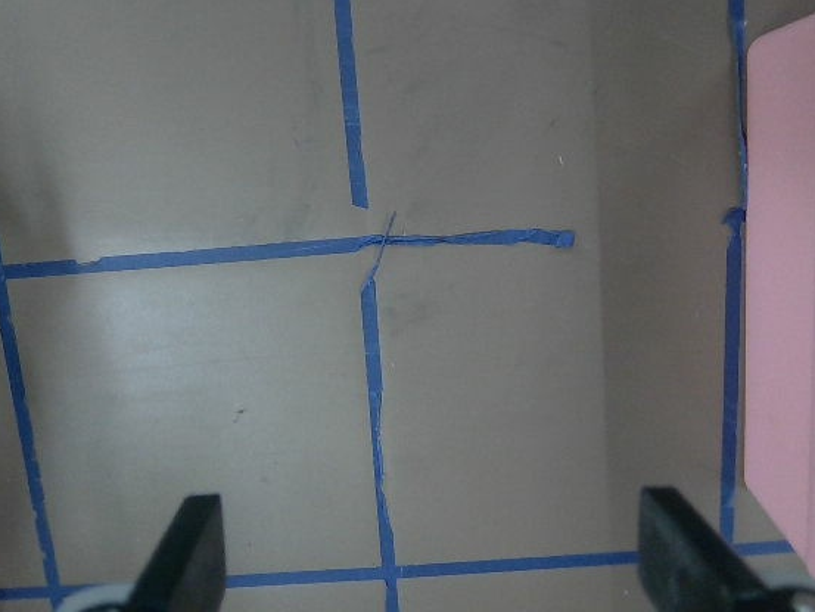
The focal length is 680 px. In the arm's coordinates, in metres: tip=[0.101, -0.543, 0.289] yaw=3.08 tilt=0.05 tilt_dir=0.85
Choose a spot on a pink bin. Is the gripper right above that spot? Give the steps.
Pink bin: pixel (796, 62)
Spot straight below the gripper: (408, 289)
Offset right in the picture ≈ 0.205 m
Offset up in the picture ≈ 0.131 m
Picture right, in the arm's axes = (cos(yaw), sin(yaw)) = (cos(3.08), sin(3.08)) = (-0.998, 0.062)
Picture up, in the arm's axes = (-sin(yaw), cos(yaw)) = (-0.062, -0.998)
Move = offset right · picture right + offset up · picture up = 0.205 · (-0.998, 0.062) + 0.131 · (-0.062, -0.998) = (-0.213, -0.118) m
Goal = tip + move = (0.101, -0.543) + (-0.213, -0.118) = (-0.112, -0.661) m
Distance to move = √((-0.213)² + (-0.118)²) = 0.244 m
Lined up (within 0.02 m)? 0.244 ≥ 0.02, so no
